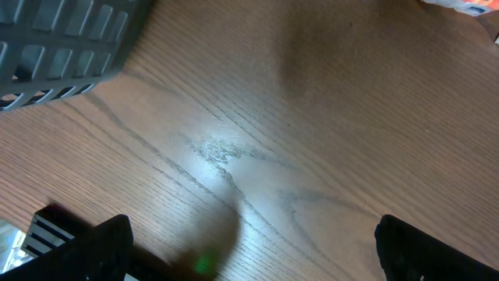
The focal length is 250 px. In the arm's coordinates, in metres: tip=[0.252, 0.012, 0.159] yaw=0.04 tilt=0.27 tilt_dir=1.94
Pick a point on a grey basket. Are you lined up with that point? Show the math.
Grey basket: at (68, 37)
Going straight down, the gripper lands at: (265, 141)
Error right in the image ≈ -0.122 m
Error up in the image ≈ 0.084 m
Image right, in the arm's axes = (cos(yaw), sin(yaw)) = (cos(0.04), sin(0.04)) = (0.999, 0.040)
Image up, in the arm's axes = (-sin(yaw), cos(yaw)) = (-0.040, 0.999)
Move = error right * image right + error up * image up = -0.122 * (0.999, 0.040) + 0.084 * (-0.040, 0.999) = (-0.125, 0.079) m
New position = tip + move = (0.252, 0.012) + (-0.125, 0.079) = (0.127, 0.091) m
Distance to move = sqrt((-0.125)^2 + 0.079^2) = 0.148 m
Lined up (within 0.02 m)? 0.148 >= 0.02, so no
